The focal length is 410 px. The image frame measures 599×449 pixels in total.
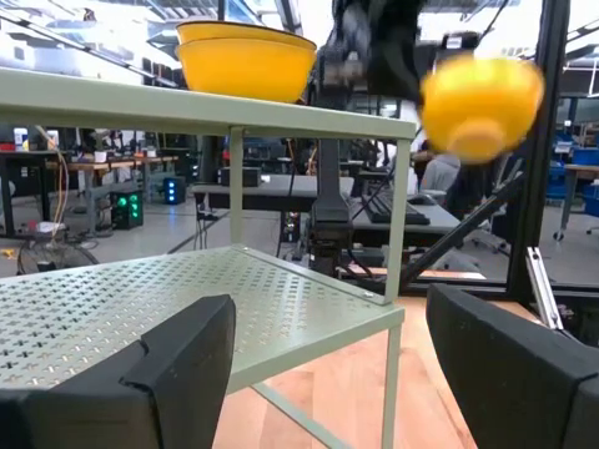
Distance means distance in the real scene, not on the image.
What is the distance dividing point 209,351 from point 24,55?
5174 millimetres

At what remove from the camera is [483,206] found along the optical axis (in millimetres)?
714

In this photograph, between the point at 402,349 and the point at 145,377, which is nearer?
the point at 145,377

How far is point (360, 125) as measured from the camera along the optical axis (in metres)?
0.262

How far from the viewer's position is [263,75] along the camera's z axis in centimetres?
32.1

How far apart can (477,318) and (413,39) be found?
1.366 ft

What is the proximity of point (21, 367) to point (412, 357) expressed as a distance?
1.444 ft

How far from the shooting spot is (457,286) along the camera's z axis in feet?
2.589

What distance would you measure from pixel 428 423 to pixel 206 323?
0.384 m

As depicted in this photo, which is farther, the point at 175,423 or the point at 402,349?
the point at 402,349

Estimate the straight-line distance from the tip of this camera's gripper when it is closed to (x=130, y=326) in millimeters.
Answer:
178

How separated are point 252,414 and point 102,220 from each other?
393.2 centimetres

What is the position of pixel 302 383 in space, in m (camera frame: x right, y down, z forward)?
(0.003, 0.176, 0.445)

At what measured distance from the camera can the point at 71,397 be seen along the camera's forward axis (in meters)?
0.041

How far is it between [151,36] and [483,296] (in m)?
4.491

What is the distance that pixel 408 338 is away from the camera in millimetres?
567

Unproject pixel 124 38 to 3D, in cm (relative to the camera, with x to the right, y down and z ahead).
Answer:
(-183.5, -194.9, 417.0)

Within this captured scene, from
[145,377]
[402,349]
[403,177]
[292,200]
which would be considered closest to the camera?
[145,377]

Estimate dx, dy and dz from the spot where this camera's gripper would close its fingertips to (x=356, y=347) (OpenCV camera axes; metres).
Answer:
(0.067, 0.142, 0.422)

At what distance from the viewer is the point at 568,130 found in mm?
4143

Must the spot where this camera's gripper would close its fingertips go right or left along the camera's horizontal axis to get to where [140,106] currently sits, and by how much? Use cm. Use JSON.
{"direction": "left", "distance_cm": 7.8}

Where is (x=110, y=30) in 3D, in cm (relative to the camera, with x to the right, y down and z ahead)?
(-196.0, -200.9, 412.5)

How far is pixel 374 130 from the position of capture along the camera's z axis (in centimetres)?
26.8

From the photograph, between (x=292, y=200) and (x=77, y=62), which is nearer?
(x=292, y=200)

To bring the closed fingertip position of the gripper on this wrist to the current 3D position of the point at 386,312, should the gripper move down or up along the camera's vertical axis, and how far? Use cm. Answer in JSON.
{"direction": "down", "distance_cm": 4.4}

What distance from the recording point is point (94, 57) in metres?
4.213

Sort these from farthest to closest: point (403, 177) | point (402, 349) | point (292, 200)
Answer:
point (292, 200) > point (402, 349) > point (403, 177)
